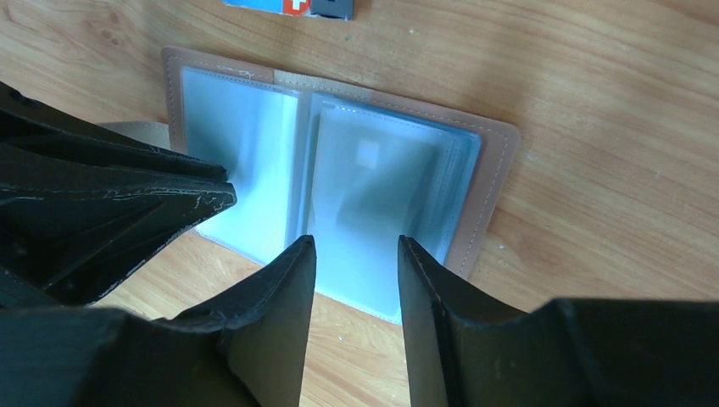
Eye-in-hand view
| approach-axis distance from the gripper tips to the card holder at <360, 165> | 3 centimeters |
